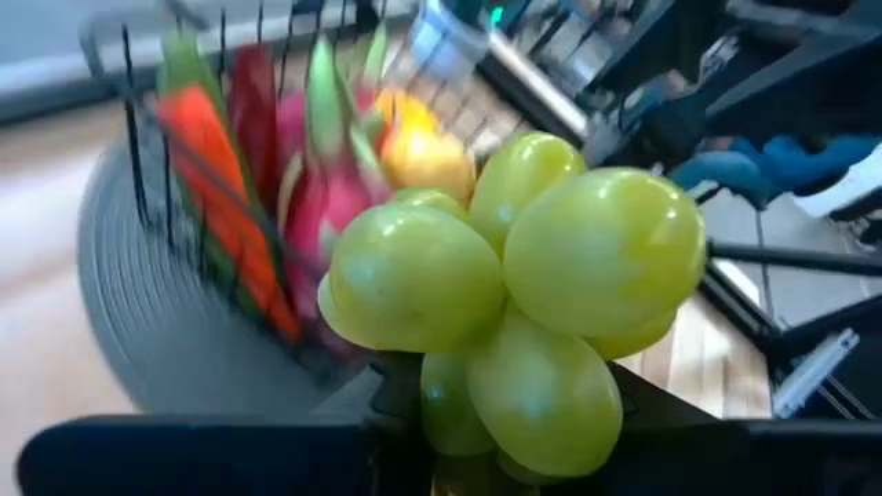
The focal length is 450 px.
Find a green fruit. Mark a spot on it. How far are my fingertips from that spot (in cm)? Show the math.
Where the fingertips would meet: at (485, 330), depth ≈ 11.0 cm
Green fruit: at (543, 391), depth ≈ 6.2 cm
Forward = object depth - fingertip depth = 6.2 - 11.0 = -4.8 cm
Right of the fingertips ≈ 0.4 cm
Down from the fingertips ≈ 0.0 cm
Distance = √(forward² + right² + down²) = √((-4.8)² + 0.4² + 0.0²) = 4.8 cm
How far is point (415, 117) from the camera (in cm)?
36.8
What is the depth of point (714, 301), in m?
0.662
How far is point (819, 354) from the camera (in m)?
0.602
